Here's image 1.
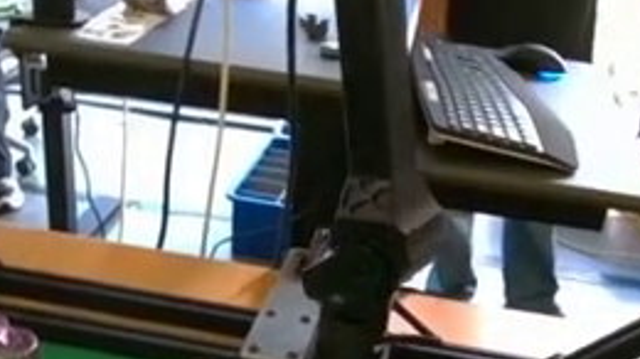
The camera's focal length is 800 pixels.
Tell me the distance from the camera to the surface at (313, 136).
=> 0.910m
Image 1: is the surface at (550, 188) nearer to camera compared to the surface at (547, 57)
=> yes
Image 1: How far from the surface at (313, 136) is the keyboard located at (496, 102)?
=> 0.272m
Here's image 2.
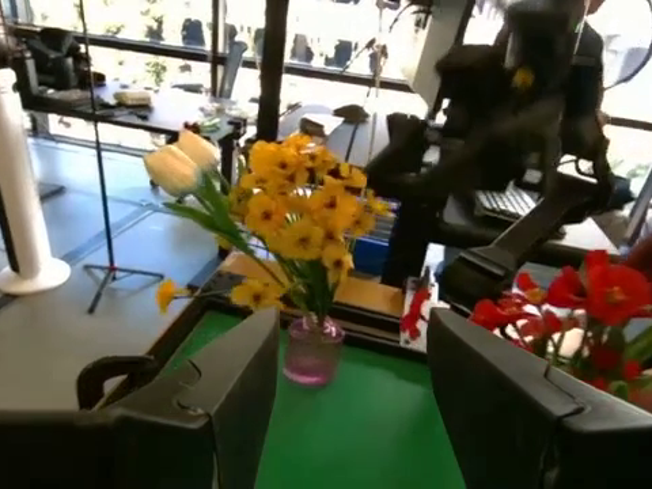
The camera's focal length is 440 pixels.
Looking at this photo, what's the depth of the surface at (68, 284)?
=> 1.950m
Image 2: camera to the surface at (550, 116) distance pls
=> 0.357m
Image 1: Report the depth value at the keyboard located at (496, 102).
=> 1.038m
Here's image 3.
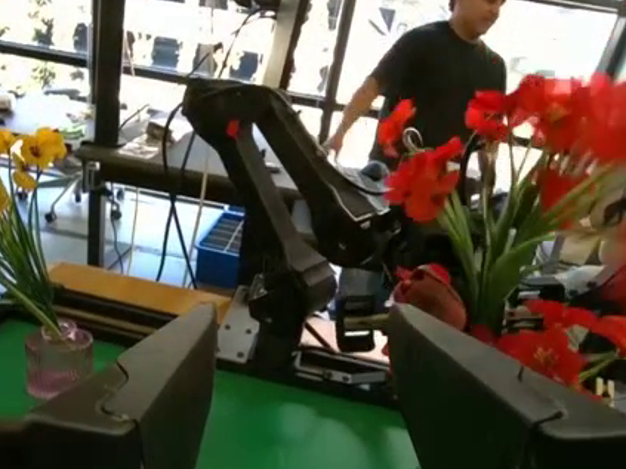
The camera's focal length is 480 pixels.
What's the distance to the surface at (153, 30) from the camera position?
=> 2.855m
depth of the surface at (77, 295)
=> 0.649m
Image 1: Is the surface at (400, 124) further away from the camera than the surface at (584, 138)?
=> no
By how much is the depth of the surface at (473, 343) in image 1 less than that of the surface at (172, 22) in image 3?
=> 2.150m
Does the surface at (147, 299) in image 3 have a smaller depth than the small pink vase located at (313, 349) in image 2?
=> no
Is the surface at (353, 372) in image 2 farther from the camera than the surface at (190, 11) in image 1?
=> no
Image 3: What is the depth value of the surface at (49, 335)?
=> 0.471m
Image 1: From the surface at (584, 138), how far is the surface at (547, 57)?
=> 0.307m
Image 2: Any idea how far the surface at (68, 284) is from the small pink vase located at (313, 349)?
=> 1.848m
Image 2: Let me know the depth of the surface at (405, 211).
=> 0.873m
